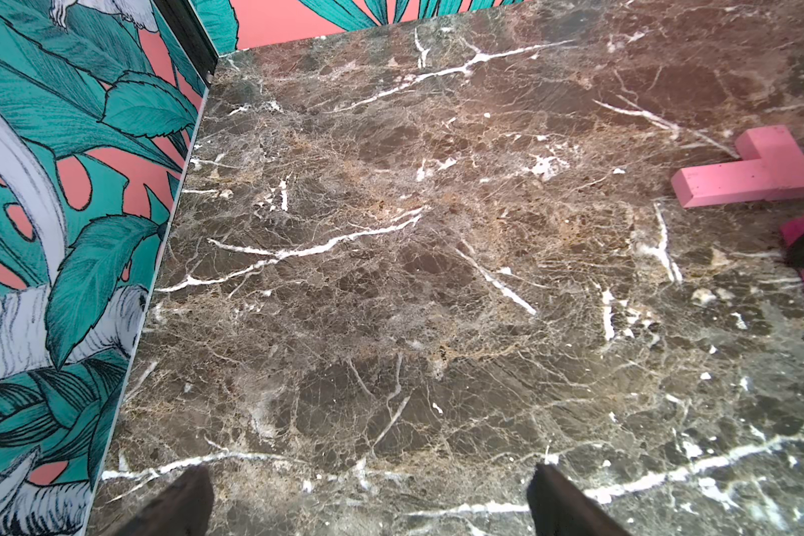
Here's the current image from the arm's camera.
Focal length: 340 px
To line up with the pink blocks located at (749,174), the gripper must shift right.
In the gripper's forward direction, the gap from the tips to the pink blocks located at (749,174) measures 22.2 centimetres.
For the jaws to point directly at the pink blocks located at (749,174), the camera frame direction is up.
